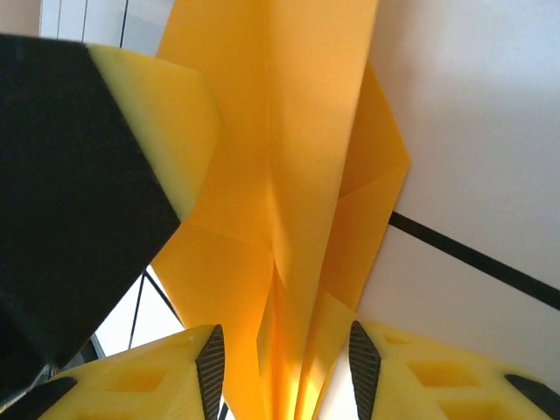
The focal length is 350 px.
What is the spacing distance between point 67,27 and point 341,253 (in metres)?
0.39

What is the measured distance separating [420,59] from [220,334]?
9.0cm

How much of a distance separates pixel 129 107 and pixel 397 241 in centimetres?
7.4

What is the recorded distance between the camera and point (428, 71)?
0.09m

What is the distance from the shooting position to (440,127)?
0.289ft

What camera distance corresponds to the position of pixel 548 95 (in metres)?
0.07

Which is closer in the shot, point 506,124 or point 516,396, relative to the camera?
point 516,396

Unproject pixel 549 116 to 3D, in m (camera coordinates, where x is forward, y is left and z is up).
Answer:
(0.072, -0.057, 0.020)

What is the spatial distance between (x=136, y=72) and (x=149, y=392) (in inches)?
2.25

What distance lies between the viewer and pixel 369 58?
103mm

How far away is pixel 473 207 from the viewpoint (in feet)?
0.27

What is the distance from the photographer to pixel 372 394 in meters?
0.07

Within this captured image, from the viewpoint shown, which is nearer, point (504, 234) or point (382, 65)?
point (504, 234)

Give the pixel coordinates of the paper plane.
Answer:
(289, 131)

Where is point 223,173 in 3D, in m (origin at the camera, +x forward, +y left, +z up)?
(0.113, 0.018, 0.013)

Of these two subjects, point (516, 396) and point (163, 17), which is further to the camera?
point (163, 17)

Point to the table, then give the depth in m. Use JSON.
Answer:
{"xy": [490, 131], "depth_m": 0.080}

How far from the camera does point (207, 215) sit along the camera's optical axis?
118 millimetres

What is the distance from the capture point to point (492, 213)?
0.08 meters
